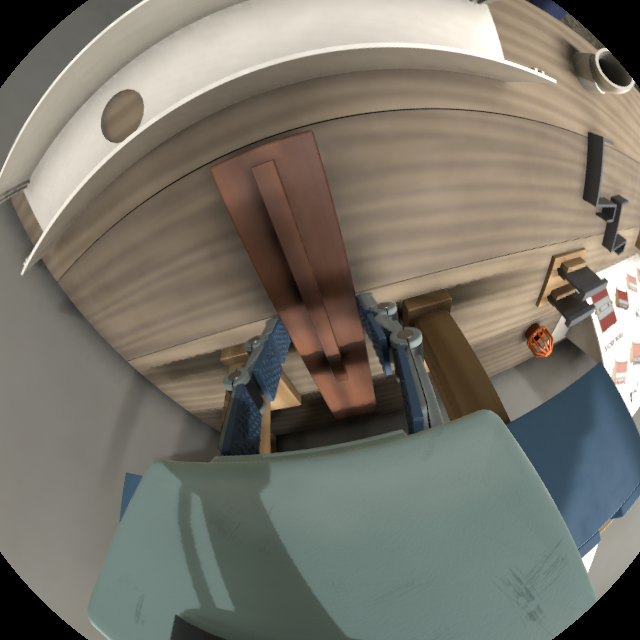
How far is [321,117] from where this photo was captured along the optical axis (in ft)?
0.379

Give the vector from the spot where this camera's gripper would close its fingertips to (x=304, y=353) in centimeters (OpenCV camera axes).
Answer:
(-1.5, 2.2, 4.0)

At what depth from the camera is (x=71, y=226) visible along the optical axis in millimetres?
123

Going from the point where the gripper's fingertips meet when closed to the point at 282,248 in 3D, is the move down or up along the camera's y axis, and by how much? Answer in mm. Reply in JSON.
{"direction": "up", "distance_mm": 49}

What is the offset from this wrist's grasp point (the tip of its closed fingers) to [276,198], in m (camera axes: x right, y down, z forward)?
(-0.024, -0.071, -0.058)

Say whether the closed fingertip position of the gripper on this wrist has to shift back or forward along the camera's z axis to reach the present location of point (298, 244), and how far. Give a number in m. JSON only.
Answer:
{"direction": "back", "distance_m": 0.038}

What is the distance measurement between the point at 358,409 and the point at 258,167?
29.1cm

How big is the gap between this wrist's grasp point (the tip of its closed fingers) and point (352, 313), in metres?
0.029

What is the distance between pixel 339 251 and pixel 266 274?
0.050 m

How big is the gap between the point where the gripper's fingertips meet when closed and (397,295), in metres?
0.098

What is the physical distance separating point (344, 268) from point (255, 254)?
59 mm

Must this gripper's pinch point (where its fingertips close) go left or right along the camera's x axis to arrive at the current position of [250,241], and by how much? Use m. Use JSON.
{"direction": "left", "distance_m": 0.044}

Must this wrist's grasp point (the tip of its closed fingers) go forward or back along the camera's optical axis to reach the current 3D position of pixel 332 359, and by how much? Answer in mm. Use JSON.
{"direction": "forward", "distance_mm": 36}

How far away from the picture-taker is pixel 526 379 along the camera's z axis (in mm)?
357

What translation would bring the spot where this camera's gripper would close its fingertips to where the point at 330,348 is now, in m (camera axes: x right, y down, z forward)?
(0.007, 0.016, 0.026)

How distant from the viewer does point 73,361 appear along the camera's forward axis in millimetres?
170

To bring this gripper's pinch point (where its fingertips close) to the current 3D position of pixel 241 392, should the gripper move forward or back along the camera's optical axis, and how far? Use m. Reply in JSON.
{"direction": "back", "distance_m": 0.065}

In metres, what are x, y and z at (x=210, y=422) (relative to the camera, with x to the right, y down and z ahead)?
(-0.206, 0.193, 0.388)

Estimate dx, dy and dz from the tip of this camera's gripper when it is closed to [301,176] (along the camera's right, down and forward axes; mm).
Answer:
(-12, -85, -58)

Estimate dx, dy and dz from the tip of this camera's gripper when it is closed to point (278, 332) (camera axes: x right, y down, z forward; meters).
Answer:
(-0.032, 0.002, 0.001)
